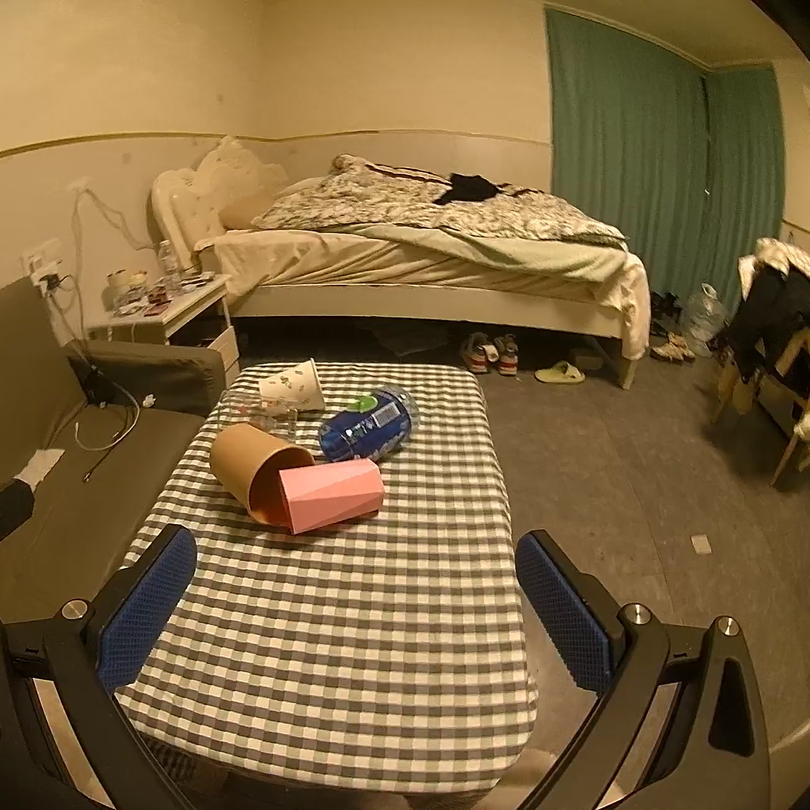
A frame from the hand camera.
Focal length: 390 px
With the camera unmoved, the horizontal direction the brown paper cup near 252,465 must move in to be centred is right.
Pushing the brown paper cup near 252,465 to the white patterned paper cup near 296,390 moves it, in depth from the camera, farther
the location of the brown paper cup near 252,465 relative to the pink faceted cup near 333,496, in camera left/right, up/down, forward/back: 7 centimetres left, 3 centimetres up and 1 centimetre back
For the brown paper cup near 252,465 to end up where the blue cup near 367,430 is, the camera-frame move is 11 centimetres right, 3 centimetres up and 7 centimetres forward.
